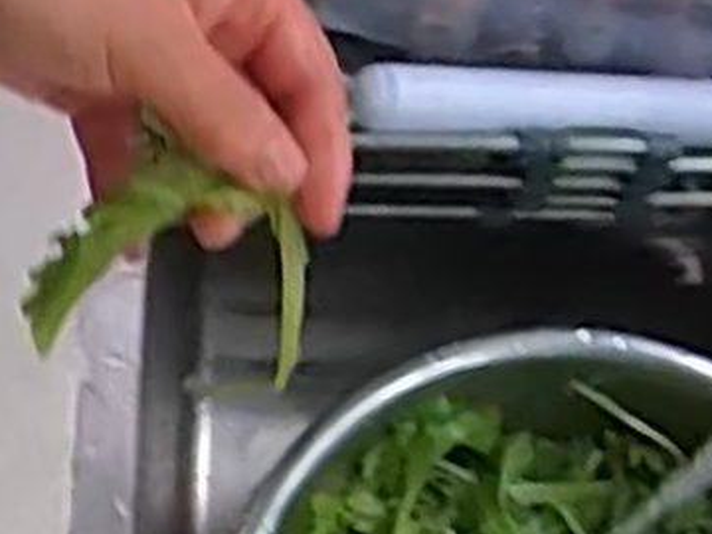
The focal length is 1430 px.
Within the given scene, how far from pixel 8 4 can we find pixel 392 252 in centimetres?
66.3

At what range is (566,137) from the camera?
0.586m

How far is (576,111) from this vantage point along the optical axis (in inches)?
23.29

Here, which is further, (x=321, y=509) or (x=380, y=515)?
(x=380, y=515)

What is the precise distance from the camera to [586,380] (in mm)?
634

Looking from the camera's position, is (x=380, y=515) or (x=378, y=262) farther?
(x=378, y=262)

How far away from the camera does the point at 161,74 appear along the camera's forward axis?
0.347 m

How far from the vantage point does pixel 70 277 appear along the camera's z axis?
37.2 centimetres

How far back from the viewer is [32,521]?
491 mm

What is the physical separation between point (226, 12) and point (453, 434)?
0.310m

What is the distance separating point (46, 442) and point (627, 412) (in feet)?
0.868

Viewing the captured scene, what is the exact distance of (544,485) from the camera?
2.162ft

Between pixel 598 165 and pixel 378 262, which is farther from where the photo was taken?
pixel 378 262

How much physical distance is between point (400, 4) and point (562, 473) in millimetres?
226

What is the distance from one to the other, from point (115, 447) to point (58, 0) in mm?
208

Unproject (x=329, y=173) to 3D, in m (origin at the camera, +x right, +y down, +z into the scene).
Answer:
(-0.007, -0.025, 0.375)

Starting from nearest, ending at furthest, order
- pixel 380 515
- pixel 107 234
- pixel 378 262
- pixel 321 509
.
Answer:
1. pixel 107 234
2. pixel 321 509
3. pixel 380 515
4. pixel 378 262

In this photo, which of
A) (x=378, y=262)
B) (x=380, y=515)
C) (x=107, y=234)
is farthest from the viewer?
(x=378, y=262)

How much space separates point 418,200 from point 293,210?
249 millimetres

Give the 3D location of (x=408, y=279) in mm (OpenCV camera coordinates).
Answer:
(35, 9, 987)

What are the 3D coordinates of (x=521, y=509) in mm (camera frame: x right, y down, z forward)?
(74, 110, 656)

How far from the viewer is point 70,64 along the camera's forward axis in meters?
0.348

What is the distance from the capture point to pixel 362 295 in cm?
99.5
